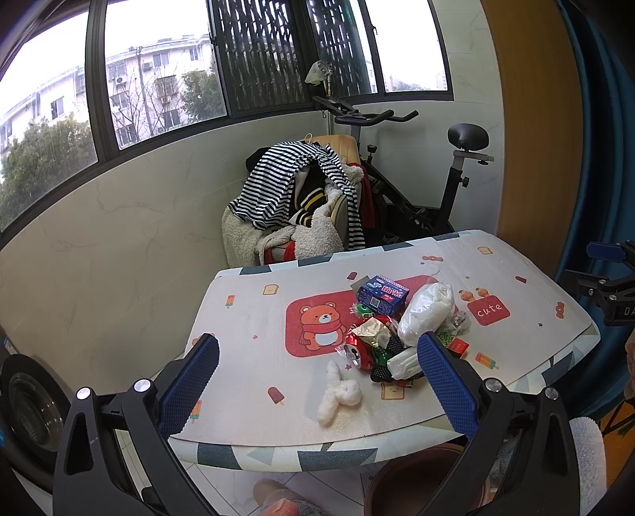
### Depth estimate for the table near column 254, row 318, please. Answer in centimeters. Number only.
56.3

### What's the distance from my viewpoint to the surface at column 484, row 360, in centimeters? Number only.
34.4

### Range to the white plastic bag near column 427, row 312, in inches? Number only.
13.0

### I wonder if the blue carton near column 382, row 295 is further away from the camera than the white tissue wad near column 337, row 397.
yes

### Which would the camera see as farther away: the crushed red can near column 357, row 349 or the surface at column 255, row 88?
surface at column 255, row 88

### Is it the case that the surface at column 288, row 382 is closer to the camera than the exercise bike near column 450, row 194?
yes

